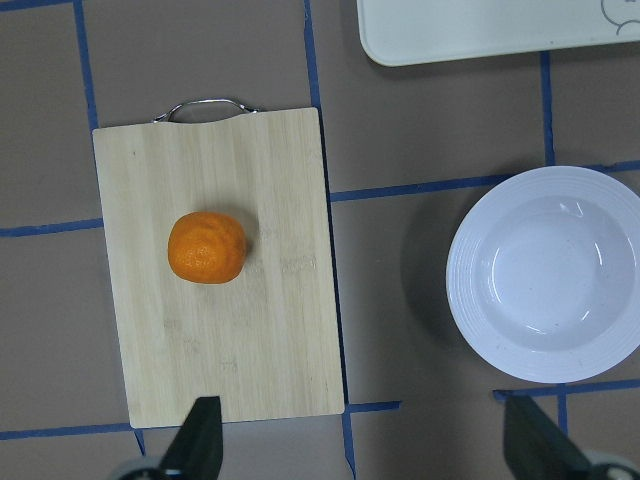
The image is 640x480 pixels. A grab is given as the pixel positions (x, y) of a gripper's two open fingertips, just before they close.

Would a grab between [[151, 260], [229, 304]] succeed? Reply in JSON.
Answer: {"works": false, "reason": "slips"}

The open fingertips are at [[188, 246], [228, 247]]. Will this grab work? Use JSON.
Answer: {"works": false, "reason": "too_narrow"}

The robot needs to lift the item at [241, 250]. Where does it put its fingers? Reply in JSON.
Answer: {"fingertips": [[163, 242], [253, 251]]}

